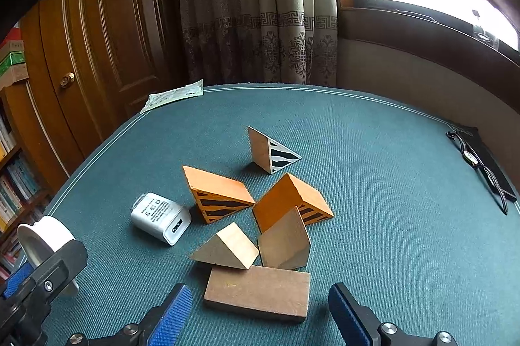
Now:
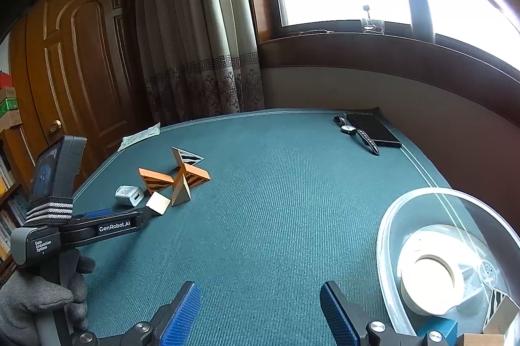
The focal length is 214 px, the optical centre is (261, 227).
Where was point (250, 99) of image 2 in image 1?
[320, 70]
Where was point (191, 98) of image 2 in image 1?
[241, 57]
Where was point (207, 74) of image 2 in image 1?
[269, 30]
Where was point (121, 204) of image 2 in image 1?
[143, 230]
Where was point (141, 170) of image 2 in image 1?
[188, 172]
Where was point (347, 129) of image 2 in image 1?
[470, 158]
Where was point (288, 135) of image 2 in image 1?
[413, 147]
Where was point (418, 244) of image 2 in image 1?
out of view
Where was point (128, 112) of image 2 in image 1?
[158, 65]
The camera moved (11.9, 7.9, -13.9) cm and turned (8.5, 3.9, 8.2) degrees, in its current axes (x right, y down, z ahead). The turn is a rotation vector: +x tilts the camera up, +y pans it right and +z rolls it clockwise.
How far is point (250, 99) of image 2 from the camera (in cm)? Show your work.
Same point in image 1: (320, 70)
Lens distortion: too large to triangulate
Depth by eye ≈ 71.6 cm
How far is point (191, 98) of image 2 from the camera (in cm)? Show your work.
Same point in image 1: (241, 57)
Lens distortion: too large to triangulate
Depth by eye ≈ 78.1 cm
